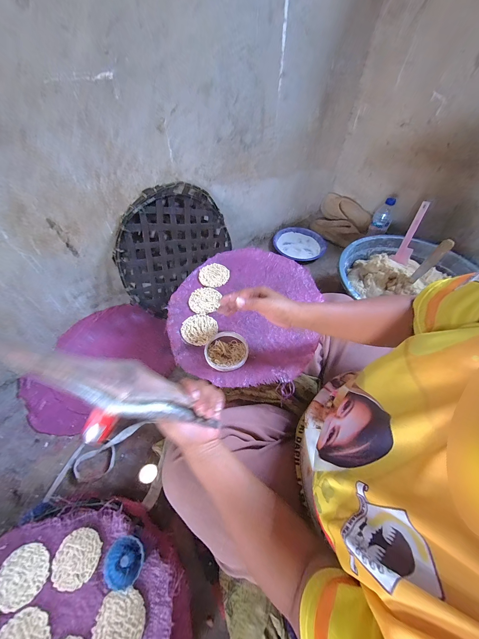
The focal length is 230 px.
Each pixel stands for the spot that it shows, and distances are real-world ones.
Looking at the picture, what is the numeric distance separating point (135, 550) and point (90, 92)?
0.79 metres

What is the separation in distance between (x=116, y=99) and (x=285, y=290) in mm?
509

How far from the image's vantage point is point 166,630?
34.3 centimetres

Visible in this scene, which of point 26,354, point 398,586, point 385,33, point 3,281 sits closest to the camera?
point 398,586

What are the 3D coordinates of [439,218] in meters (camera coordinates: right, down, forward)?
(0.728, -0.370, 0.835)

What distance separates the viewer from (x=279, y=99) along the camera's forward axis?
25.89 inches

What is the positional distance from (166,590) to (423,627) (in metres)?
0.41

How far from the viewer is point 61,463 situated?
530mm

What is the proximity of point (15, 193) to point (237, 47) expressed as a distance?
22.07 inches

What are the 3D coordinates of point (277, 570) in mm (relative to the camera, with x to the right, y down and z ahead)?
(45, 295, 270)

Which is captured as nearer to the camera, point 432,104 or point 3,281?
point 3,281

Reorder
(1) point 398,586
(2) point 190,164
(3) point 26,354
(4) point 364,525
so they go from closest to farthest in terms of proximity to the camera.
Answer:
(1) point 398,586 → (4) point 364,525 → (3) point 26,354 → (2) point 190,164

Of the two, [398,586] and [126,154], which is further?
[126,154]

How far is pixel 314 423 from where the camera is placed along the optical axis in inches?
14.75

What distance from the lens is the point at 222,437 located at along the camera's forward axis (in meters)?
0.38

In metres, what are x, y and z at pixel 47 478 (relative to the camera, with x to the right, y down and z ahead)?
(-0.428, 0.353, 0.511)

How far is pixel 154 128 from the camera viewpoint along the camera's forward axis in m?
0.50

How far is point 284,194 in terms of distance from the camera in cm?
93.3

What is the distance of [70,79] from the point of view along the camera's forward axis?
381 millimetres

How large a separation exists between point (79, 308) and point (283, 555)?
0.69 metres

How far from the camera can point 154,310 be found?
0.68 metres

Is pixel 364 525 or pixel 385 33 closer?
pixel 364 525

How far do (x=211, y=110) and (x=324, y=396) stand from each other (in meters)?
0.71
